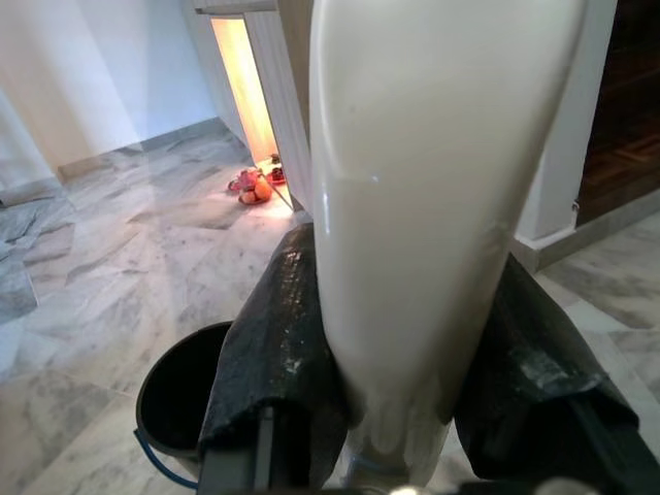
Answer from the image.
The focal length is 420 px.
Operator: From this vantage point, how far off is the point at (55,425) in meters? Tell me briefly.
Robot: 1.030 m from the camera.
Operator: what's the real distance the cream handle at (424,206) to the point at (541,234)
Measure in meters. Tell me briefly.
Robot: Close to 1.196 m.
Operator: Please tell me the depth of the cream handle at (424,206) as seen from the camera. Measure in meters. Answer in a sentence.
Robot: I'd say 0.062 m.
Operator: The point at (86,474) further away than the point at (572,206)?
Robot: nope
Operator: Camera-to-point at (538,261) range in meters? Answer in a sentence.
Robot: The depth is 1.143 m.
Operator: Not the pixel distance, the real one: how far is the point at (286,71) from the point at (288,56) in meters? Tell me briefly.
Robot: roughly 0.060 m
